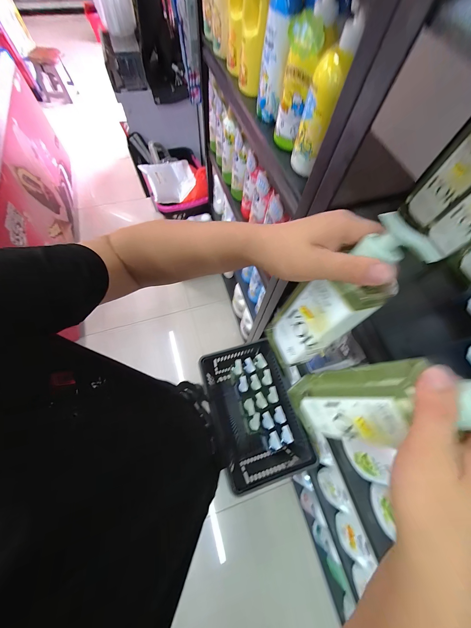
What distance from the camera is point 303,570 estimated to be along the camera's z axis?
3.913 ft

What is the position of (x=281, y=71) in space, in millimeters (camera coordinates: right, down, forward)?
(98, -510, 477)

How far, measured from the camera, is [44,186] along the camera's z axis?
1.702 meters

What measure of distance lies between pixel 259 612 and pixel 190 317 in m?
1.721

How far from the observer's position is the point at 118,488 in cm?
34.3

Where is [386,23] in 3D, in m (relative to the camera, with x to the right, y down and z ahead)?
(0.158, -0.304, 0.237)

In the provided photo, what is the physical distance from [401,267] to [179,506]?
639 mm

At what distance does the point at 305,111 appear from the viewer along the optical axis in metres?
0.429

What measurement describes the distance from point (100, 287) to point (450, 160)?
0.574 meters

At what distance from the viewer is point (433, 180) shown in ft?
1.299

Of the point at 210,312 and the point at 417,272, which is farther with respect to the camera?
the point at 210,312

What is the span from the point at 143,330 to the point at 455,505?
5.697ft

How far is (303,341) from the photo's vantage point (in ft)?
0.918

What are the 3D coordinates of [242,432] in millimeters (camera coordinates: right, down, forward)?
(32, 534, 1022)

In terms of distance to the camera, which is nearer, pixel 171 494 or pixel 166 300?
pixel 171 494

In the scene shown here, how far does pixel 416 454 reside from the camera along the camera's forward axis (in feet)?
0.554

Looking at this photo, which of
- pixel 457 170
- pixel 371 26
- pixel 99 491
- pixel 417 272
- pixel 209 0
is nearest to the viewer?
pixel 371 26

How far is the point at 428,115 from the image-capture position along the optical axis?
1.210 feet

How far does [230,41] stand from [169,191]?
107.7cm

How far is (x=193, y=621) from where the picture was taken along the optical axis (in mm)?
1345

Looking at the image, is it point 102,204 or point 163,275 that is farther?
point 102,204

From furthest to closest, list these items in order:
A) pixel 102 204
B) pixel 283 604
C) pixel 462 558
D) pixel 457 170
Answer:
pixel 102 204 → pixel 283 604 → pixel 457 170 → pixel 462 558

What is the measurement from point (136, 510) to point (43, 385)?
8.91 inches
